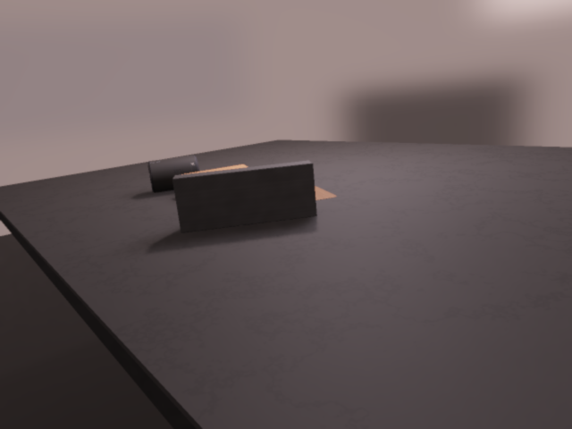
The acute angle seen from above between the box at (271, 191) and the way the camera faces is 84 deg.
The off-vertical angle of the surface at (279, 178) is 0 deg.
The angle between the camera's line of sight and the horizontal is 15 deg.
